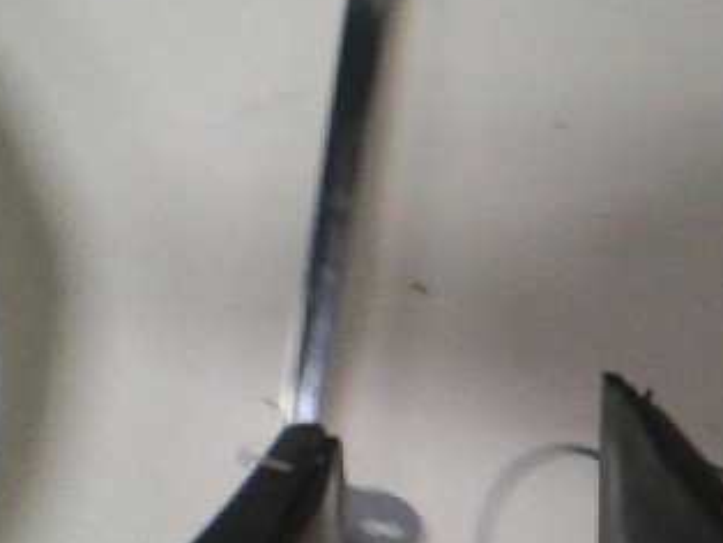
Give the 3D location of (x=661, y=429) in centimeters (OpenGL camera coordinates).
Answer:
(2.9, -1.5, -10.7)

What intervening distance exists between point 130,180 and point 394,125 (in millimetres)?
46

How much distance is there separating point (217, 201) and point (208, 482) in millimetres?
49

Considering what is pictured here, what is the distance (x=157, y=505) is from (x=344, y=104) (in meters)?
0.08

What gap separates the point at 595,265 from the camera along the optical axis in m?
0.19

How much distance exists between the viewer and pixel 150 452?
20.4cm

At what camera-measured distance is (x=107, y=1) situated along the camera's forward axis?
19.3 cm

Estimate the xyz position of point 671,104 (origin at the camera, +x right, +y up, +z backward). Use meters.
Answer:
(0.052, 0.028, -0.186)

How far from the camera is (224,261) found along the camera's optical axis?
19.8 cm

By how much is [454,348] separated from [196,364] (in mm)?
45

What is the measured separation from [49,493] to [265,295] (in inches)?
2.03

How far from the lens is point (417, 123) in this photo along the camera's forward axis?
19.1 cm

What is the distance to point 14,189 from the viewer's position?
0.20 metres

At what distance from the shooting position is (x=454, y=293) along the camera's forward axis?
0.20 meters

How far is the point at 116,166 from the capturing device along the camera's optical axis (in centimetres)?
19.7

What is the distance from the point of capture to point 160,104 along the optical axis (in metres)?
0.20

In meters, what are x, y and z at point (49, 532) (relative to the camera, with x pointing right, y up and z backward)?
(-0.054, -0.045, -0.208)

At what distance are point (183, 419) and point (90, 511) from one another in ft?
0.07
